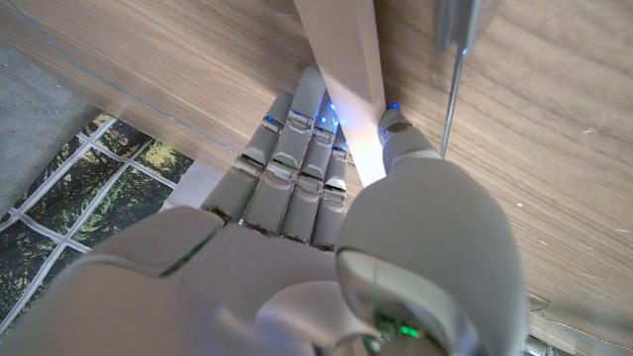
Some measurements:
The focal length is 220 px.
- Need to know the nearer one: the spot at (534, 164) or the spot at (86, 229).
- the spot at (534, 164)
- Kindly provide the distance between the spot at (152, 171) and the spot at (534, 164).
- approximately 71.5 cm
- So how much further back is the spot at (82, 30) than the spot at (503, 101), then?
- approximately 9.0 cm
- Is the spot at (152, 171) less than 30 cm out from the lens? Write 1 for yes and 0 for no.
- 0
- Measure how far the spot at (86, 229) and the spot at (82, 30) are from each other.
- approximately 53.7 cm
- So how much further back is the spot at (60, 25) than the spot at (101, 18), then?
- approximately 3.1 cm
